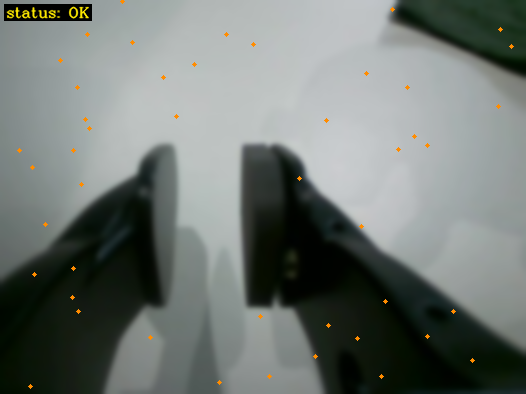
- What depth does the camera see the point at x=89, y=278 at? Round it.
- Around 7 cm
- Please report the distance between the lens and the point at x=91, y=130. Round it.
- Around 18 cm
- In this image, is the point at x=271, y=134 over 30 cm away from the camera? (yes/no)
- No
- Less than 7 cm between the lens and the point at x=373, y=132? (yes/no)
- No
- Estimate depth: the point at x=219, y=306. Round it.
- Around 16 cm
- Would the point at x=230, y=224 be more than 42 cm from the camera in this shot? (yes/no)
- No
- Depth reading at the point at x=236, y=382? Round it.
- Around 16 cm
